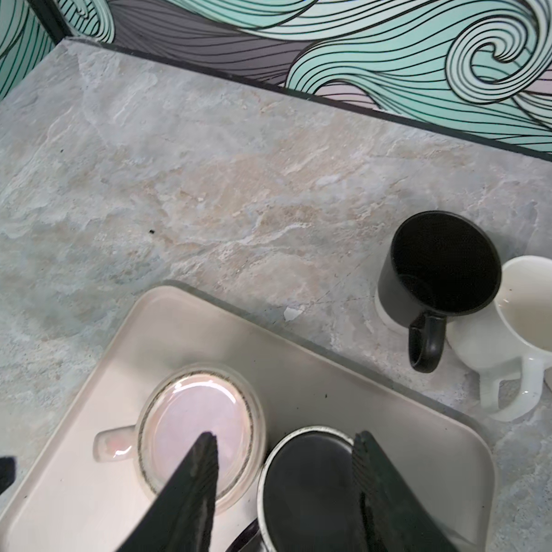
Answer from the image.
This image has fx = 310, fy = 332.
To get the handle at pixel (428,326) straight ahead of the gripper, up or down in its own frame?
Down.
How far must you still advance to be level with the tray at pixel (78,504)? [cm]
Around 9.7 cm.
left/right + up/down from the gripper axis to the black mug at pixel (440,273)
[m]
Right by 0.162 m / down by 0.053 m.
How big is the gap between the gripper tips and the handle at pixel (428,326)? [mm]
Around 199 mm.
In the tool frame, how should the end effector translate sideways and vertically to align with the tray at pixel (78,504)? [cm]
Left by 17.9 cm / down by 20.7 cm.
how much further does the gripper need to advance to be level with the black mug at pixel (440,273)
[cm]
Around 22.1 cm.
